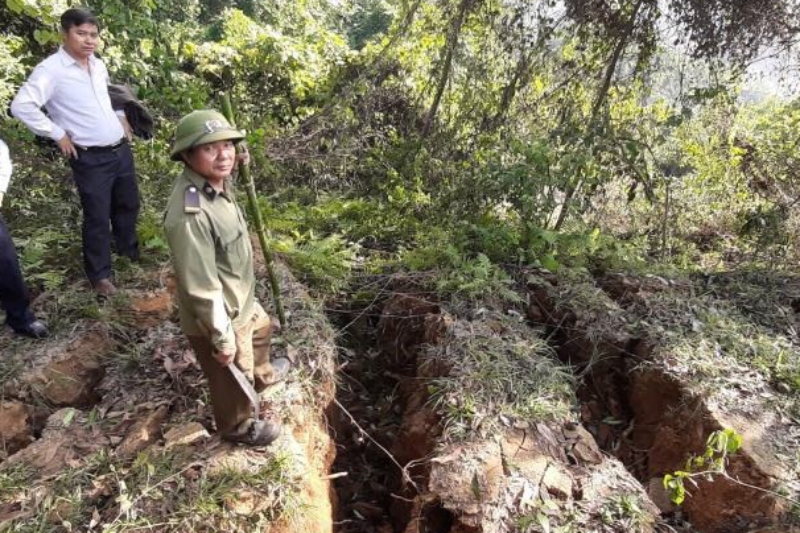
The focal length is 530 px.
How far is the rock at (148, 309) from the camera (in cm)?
393.8
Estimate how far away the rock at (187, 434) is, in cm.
285.4
